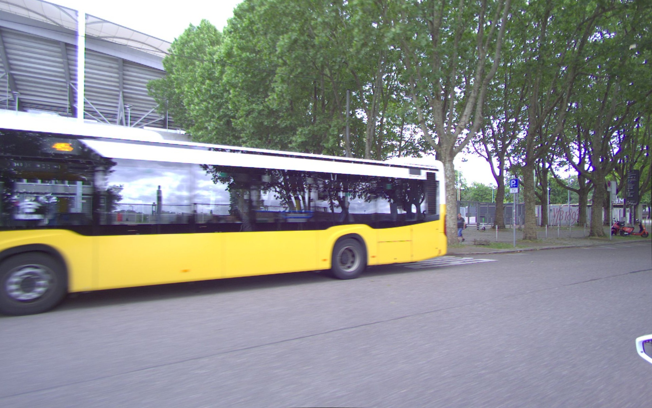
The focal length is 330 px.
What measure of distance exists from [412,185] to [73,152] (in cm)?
772

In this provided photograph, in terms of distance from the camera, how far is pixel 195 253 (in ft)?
20.7

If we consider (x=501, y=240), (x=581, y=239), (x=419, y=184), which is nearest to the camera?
(x=419, y=184)

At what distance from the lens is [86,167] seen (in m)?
6.94

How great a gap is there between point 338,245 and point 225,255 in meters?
2.64

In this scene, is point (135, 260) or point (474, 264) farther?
point (474, 264)

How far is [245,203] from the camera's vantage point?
25.2ft

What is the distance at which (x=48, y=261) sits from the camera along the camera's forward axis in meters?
5.28

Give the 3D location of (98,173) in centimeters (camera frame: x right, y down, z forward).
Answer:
(-517, -70, 750)

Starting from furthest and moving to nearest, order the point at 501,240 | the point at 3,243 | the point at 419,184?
the point at 501,240 > the point at 419,184 > the point at 3,243

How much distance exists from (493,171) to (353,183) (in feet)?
73.6

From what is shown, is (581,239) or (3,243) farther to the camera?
(581,239)

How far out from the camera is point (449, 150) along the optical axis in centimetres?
1588

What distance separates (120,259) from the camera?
18.7 feet

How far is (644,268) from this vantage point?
30.3 ft

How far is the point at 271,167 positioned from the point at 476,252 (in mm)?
10035

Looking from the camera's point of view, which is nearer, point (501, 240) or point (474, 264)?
point (474, 264)

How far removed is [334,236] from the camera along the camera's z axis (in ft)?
25.7

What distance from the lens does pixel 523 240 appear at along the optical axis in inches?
701

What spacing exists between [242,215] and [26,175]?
15.3ft

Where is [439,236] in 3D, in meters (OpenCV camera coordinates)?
(3.18, 0.82, 9.53)

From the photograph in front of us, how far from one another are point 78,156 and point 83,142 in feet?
0.83

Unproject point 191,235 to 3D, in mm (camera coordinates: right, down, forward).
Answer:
(-2580, 530, 6270)
